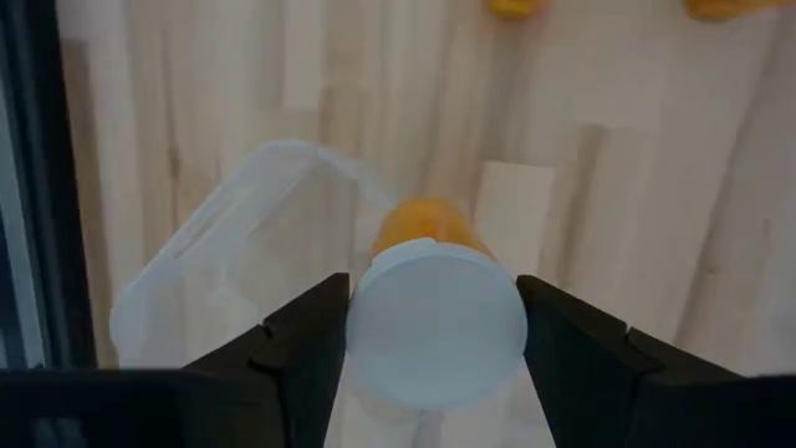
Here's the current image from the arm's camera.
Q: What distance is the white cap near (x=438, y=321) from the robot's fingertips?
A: 17mm
